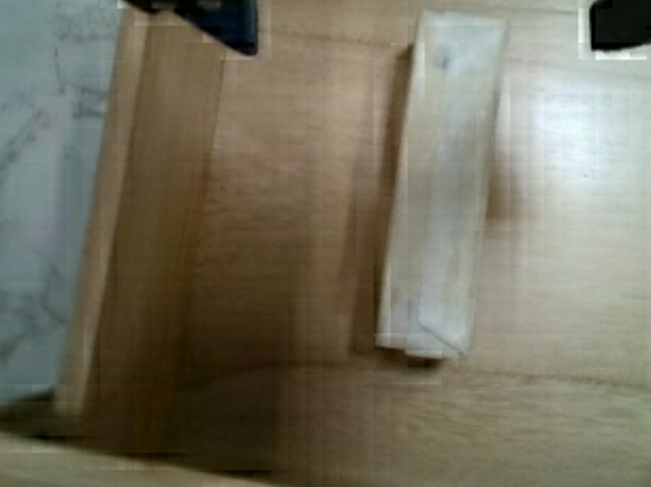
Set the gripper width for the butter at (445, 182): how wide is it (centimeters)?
3.0 cm
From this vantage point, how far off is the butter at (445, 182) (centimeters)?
22.4 cm
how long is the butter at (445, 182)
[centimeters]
11.9 cm
